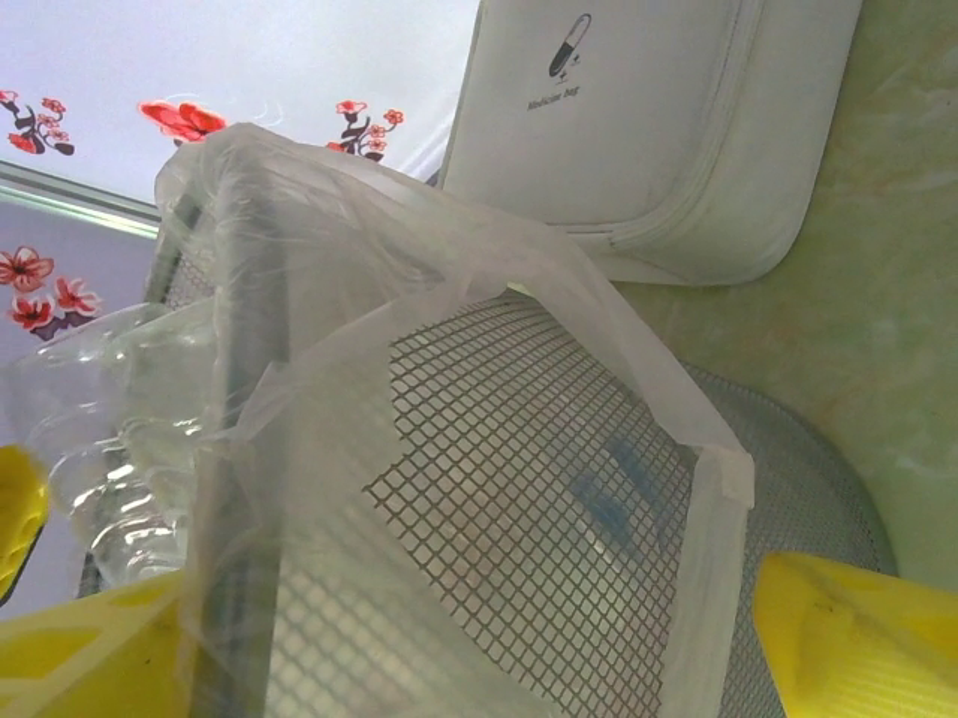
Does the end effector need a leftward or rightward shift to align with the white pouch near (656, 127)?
It's right for the white pouch near (656, 127).

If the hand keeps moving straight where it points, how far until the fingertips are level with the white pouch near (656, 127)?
Approximately 238 millimeters.

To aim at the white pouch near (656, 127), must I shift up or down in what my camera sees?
Looks like up.

